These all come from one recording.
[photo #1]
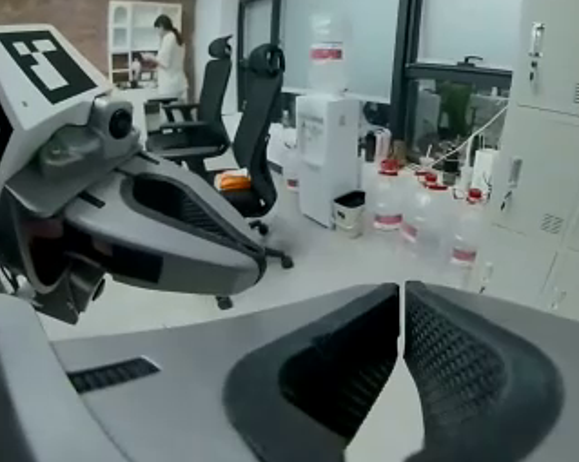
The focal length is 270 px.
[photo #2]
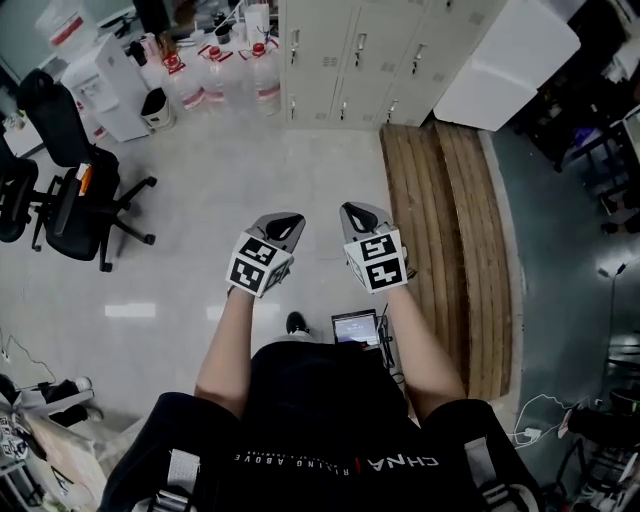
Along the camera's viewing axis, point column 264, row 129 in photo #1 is 1.22 m out.
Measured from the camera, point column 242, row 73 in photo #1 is 3.61 m away.
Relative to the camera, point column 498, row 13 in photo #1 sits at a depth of 0.91 m.
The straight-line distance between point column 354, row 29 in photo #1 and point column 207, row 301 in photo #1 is 2.17 m.
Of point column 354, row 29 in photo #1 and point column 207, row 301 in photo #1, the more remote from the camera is point column 354, row 29 in photo #1.
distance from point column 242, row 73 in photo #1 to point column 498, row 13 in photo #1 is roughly 3.43 m
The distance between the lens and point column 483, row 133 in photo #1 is 1.28 m.
